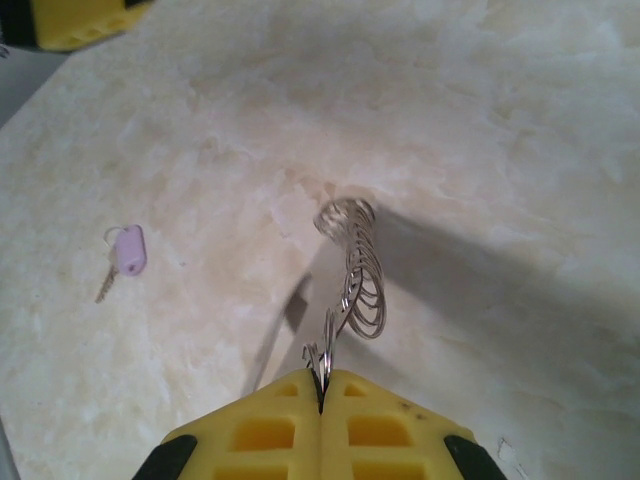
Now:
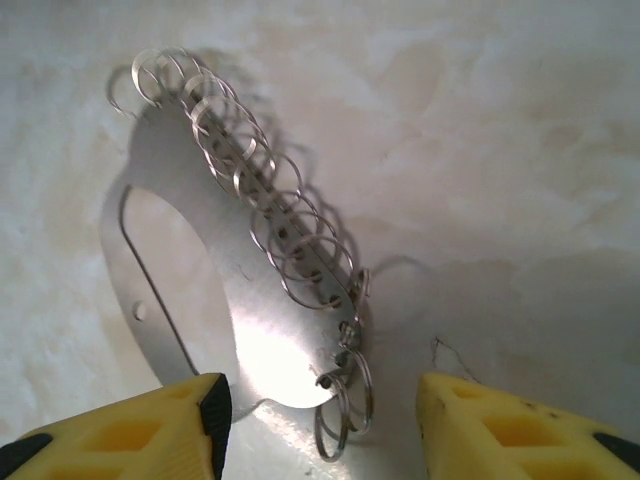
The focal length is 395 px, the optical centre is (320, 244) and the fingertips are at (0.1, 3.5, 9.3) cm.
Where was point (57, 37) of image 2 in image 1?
[242, 130]
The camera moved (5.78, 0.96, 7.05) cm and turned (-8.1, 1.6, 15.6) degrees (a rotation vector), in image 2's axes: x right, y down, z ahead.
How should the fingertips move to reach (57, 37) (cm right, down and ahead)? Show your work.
In image 1: (242, 130)
Lens distortion: small
Corrected for the turn = (242, 130) rotated by (8.1, -1.6, -15.6) degrees = (189, 95)
Disparity in x = 189 - 57 = 132 px
Pixels from centre = 189 - 320 = -131 px
Depth = (focal length * move right - pixels from centre * move ahead) / disparity = (395 * 5.78 - (-131) * 7.05) / 132 = (2283.1 - (-923.55)) / 132 = 3206.65 / 132 = 24.3 cm
Right of the camera ~ -16.4 cm
Down from the camera ~ -13.0 cm
Offset = (right, down, depth) - fingertips = (-16.4, -13.0, 24.3) - (0.1, 3.5, 9.3) = (-16.5, -16.5, 15.0) cm
Between the fingers? no
